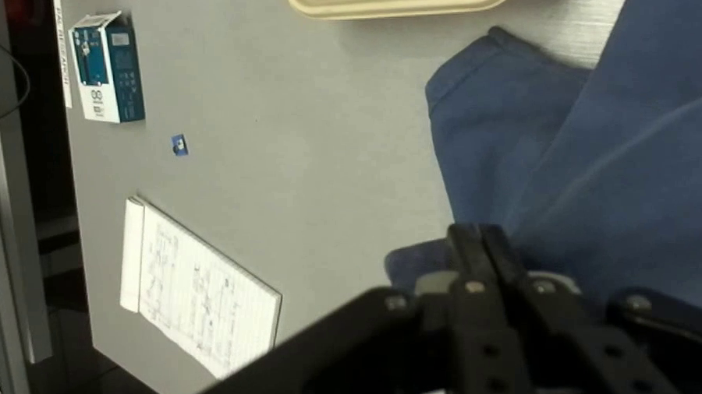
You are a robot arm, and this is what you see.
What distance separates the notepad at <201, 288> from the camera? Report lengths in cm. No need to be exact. 54 cm.
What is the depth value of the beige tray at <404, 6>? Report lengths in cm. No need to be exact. 28 cm.
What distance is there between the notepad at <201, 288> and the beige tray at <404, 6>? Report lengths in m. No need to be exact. 0.35 m.
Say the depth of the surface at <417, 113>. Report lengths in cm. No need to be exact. 35 cm.
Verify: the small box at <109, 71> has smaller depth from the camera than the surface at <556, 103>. No.
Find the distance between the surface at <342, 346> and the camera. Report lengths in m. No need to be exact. 0.11 m.
